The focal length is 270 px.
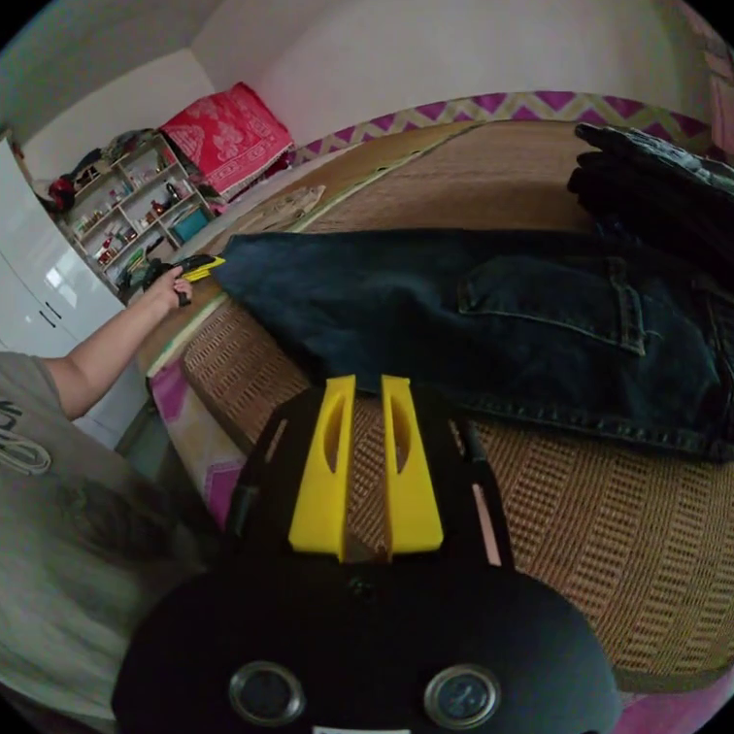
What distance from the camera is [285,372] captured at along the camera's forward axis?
37.6 centimetres

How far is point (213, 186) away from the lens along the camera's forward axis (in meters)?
2.000

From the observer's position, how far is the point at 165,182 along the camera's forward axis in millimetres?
1926

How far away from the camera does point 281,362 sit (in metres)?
0.392

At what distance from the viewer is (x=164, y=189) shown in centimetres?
195.4

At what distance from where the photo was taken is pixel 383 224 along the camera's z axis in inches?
21.15
